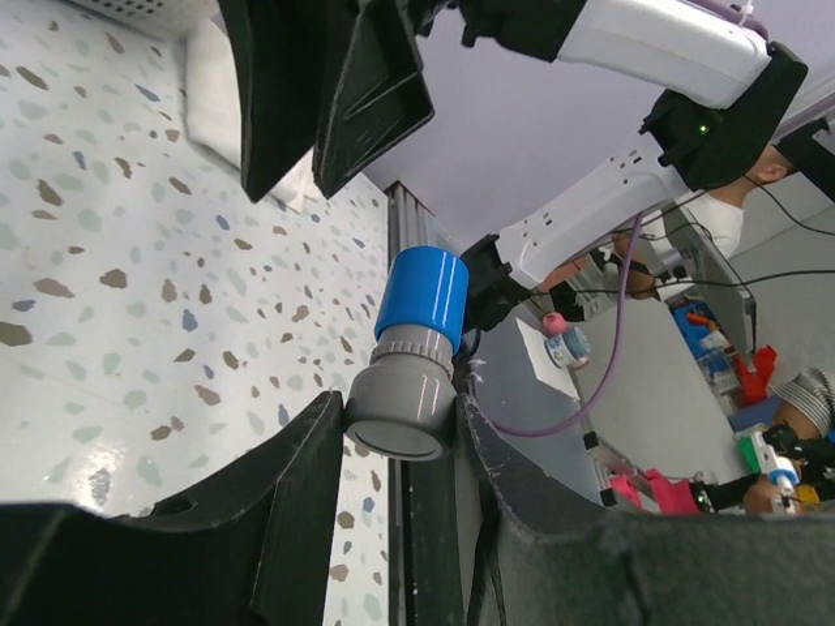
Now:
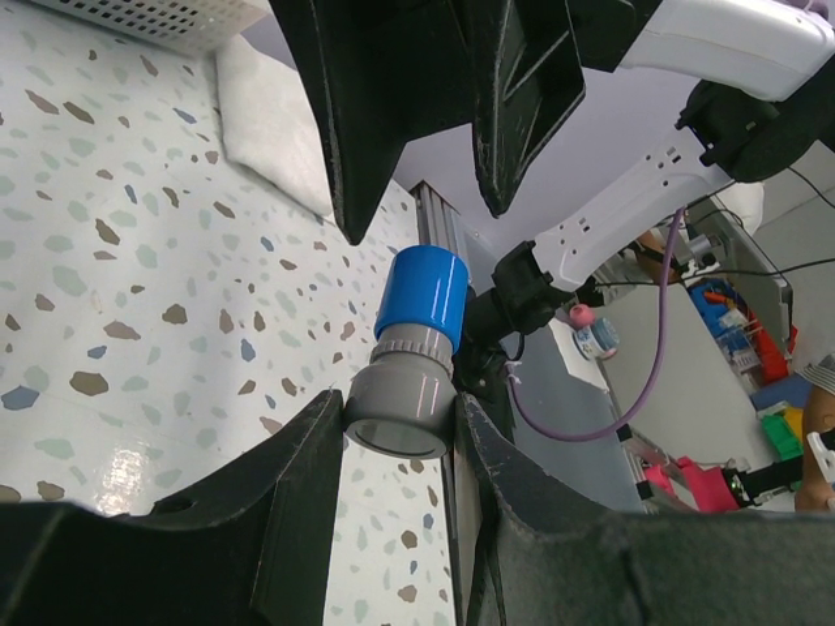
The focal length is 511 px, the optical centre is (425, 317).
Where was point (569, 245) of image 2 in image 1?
[531, 238]
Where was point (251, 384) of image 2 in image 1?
[189, 353]
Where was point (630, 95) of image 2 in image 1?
[602, 105]
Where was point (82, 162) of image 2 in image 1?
[30, 124]
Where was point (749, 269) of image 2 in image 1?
[716, 280]
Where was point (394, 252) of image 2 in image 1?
[362, 245]
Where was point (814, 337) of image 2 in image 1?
[791, 360]
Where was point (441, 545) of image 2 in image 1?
[380, 529]
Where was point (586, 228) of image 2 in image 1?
[548, 222]
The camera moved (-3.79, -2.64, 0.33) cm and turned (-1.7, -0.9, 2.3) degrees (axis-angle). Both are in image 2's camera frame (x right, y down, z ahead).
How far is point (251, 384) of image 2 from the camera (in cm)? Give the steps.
Same point in image 1: (189, 353)
Lens distortion: small
Corrected for the turn = (189, 353) rotated by (1.7, 0.9, -2.3) degrees = (200, 347)
Parallax in x = 200 − 251 = -51 px
Pixels from centre = 200 − 425 = -225 px
Depth = (focal length × move right − pixels from centre × move ahead) ÷ parallax = (511 × (-3.79) − (-225) × 0.33) ÷ (-51) = (-1936.69 − (-74.25)) ÷ (-51) = -1862.44 ÷ (-51) = 36.5 cm
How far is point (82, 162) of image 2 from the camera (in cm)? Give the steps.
Same point in image 1: (30, 124)
Lens distortion: small
Corrected for the turn = (30, 124) rotated by (1.7, 0.9, -2.3) degrees = (31, 125)
Parallax in x = 31 − 82 = -51 px
Pixels from centre = 31 − 425 = -394 px
Depth = (focal length × move right − pixels from centre × move ahead) ÷ parallax = (511 × (-3.79) − (-394) × 0.33) ÷ (-51) = (-1936.69 − (-130.02)) ÷ (-51) = -1806.67 ÷ (-51) = 35.4 cm
